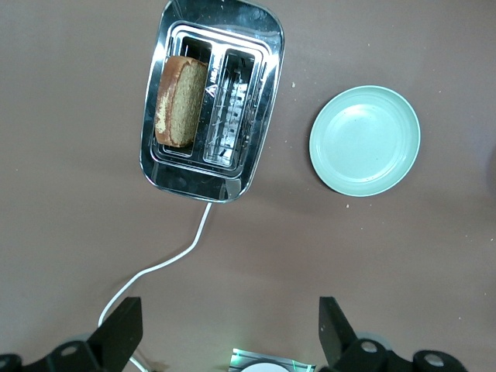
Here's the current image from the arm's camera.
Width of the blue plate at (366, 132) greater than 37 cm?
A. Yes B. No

B.

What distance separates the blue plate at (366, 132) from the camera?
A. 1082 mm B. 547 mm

B.

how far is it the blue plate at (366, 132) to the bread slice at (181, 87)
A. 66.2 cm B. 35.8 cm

B.

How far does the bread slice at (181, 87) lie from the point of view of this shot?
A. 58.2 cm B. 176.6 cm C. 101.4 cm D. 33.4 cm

D.

